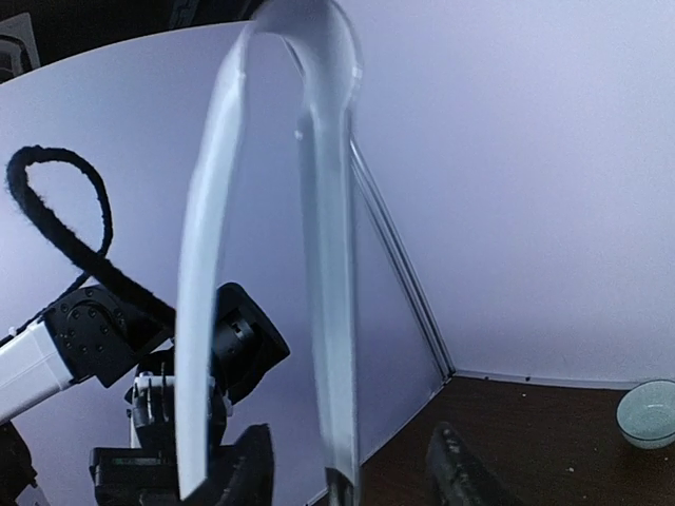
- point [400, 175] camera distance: 0.70 metres.
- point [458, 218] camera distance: 0.64 metres.
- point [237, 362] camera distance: 0.22 metres.
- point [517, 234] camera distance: 0.55 metres.
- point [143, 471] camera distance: 0.14 metres.
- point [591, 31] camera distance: 0.32 metres.
